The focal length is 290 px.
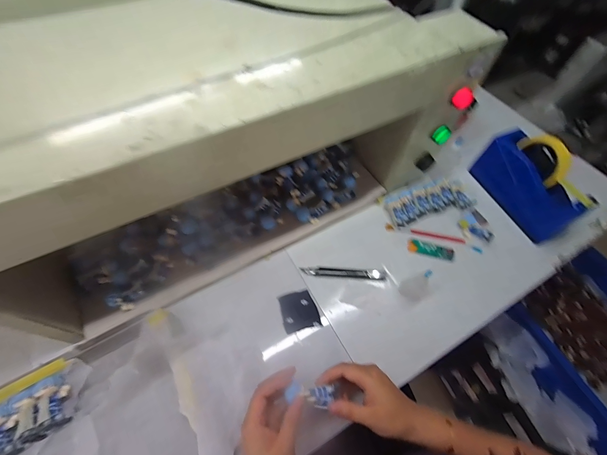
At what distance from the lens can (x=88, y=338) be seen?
409 millimetres

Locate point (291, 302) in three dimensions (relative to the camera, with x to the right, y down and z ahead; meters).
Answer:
(-0.020, 0.122, 0.466)

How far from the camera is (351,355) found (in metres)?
0.432

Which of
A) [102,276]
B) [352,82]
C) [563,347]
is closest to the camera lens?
[352,82]

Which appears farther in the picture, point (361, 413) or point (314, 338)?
point (314, 338)

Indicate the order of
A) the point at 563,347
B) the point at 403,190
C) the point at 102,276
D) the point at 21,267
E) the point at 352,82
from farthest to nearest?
the point at 563,347, the point at 403,190, the point at 102,276, the point at 21,267, the point at 352,82

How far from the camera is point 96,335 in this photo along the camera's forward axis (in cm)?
41.3

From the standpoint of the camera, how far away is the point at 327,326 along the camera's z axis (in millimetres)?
449

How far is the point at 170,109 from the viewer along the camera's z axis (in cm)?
27.4

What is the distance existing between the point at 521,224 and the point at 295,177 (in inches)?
17.44

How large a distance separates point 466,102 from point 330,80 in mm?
237

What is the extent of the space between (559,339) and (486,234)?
58.5 cm

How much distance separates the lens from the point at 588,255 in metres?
0.909

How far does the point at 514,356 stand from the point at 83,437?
0.944m

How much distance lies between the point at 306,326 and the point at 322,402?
0.127 metres

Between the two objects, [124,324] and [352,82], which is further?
[124,324]

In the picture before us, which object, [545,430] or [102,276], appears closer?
[102,276]

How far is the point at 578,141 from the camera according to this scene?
76.2cm

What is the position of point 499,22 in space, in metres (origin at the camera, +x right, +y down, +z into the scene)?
(0.589, -0.616, 0.871)

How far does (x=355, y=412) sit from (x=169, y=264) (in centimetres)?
34.1

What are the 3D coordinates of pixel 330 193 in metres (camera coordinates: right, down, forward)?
(0.050, -0.062, 0.540)

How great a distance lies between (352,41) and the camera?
0.342 metres

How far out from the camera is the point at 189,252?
0.477 meters
